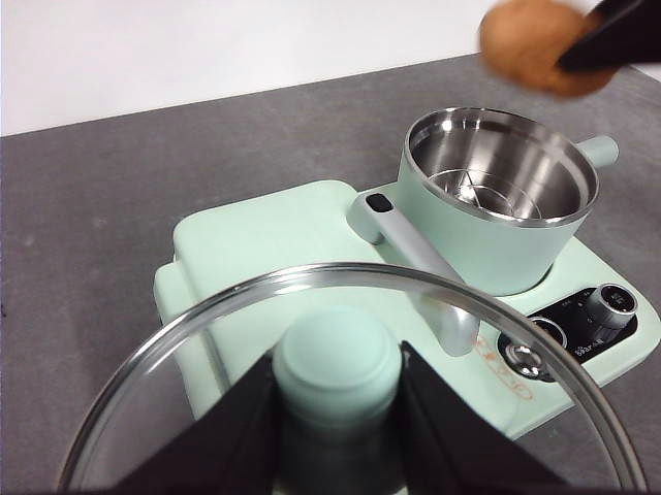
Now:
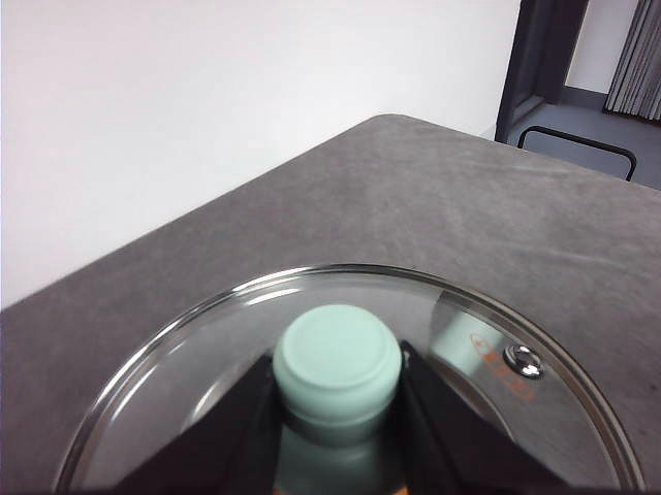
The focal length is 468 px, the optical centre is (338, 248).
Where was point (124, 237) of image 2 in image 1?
[347, 71]
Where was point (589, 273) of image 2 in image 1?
out of view
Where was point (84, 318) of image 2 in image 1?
[317, 110]
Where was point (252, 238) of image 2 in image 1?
[435, 96]
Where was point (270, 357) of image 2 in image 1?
on the gripper
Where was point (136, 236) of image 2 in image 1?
[354, 73]
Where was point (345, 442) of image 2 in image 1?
moved
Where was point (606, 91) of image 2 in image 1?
out of view
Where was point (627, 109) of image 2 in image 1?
out of view
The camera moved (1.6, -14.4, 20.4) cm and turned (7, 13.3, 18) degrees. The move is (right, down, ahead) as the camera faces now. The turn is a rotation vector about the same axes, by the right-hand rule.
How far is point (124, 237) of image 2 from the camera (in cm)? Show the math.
Same point in image 1: (347, 71)
Lens distortion: small
Corrected for the turn = (347, 71) rotated by (-7, -13.3, -18) degrees = (193, 151)
Parallax in y = 151 - 237 = -86 px
Pixels from centre = 151 - 248 = -97 px
Depth = (focal length * move down - pixels from centre * move ahead) / parallax = (468 * (-14.4) - (-97) * 20.4) / (-86) = (-6739.2 - (-1978.8)) / (-86) = -4760.4 / (-86) = 55.4 cm
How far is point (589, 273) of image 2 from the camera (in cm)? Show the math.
Same point in image 1: out of view, so can't triangulate
Estimated depth ~ 53.0 cm
